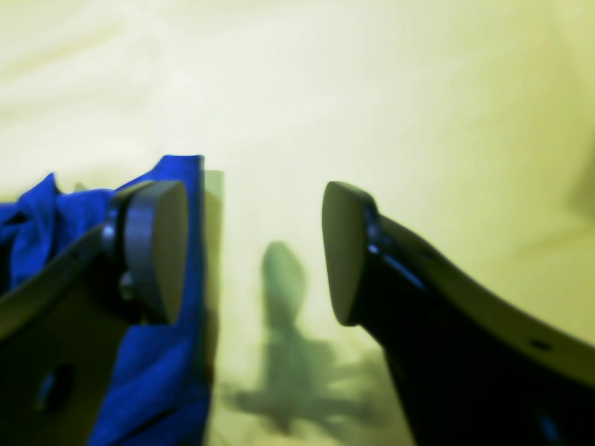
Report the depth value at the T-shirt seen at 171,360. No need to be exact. 0.19m.
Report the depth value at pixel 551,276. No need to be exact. 0.16m.
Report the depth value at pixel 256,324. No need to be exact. 0.20m.
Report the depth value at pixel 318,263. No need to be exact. 0.19m.
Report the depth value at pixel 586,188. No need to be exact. 0.16m.
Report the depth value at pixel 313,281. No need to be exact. 0.19m.
